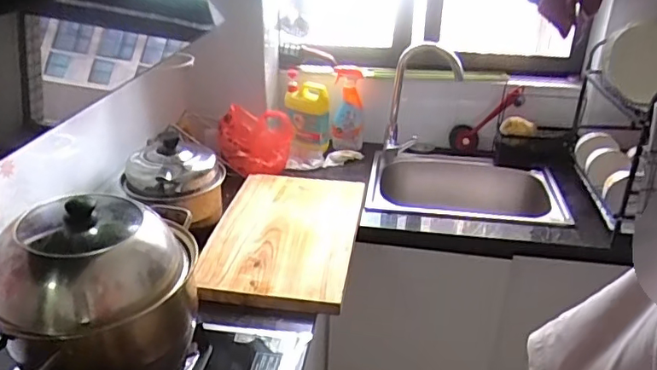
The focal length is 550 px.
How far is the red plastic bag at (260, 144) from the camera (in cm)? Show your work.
Edges: (217, 139), (293, 139)
Physical size ~ 21.8 cm
Size in the image = 293 - 217 = 76 px
Depth = focal length * physical size / size in the image = 550 * 21.8 / 76 = 157.8 cm
